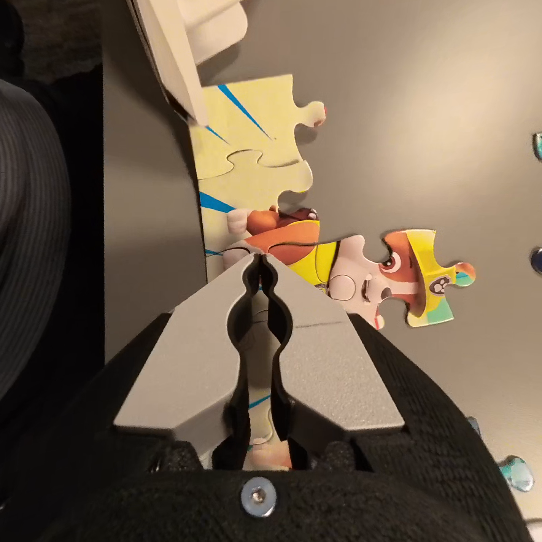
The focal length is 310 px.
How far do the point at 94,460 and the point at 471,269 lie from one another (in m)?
0.166

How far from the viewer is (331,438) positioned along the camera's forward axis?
0.064 metres

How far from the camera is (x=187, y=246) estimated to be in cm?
16.3

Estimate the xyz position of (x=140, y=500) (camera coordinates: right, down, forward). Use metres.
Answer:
(-0.021, 0.037, 0.047)

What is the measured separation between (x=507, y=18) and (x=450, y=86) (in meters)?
0.052

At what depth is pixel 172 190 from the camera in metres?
0.171

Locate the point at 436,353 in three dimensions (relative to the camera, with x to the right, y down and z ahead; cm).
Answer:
(7.7, 3.9, 14.4)

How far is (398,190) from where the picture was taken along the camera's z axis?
0.163 m

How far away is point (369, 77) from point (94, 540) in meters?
0.216

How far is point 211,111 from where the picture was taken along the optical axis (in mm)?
180

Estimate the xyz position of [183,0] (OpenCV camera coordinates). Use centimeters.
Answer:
(-3.9, -11.9, 14.1)

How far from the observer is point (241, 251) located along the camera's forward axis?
0.161 meters

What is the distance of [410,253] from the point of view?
15.5cm

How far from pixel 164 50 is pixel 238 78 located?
0.054 meters

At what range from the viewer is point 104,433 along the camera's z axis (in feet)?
0.200

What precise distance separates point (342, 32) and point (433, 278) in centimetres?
15.1

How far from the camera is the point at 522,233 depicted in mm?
154
